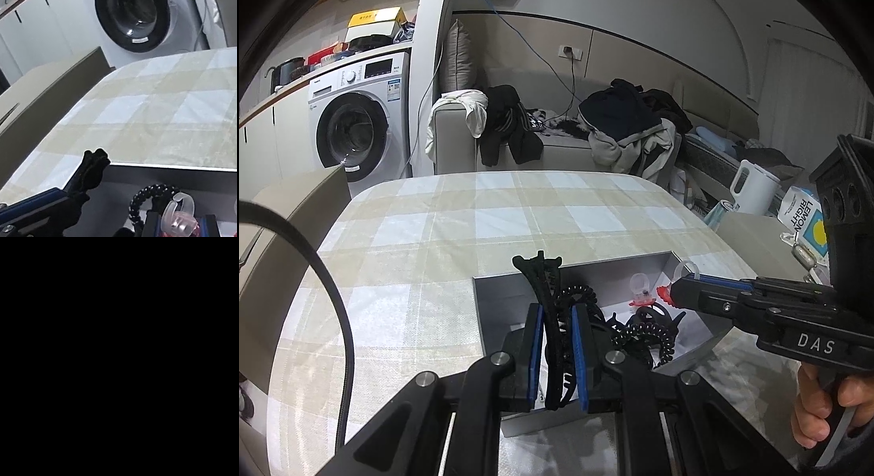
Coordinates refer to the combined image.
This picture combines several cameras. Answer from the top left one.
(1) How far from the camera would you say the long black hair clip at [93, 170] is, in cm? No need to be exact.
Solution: roughly 19 centimeters
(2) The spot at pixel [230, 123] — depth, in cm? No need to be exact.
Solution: roughly 29 centimeters
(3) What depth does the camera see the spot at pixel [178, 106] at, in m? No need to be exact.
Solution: roughly 0.37 meters
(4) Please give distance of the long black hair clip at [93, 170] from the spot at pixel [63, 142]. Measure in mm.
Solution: roughly 259 millimeters
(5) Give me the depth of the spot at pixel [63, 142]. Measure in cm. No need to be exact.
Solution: roughly 44 centimeters
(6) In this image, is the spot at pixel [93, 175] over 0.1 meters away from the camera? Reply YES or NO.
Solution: YES
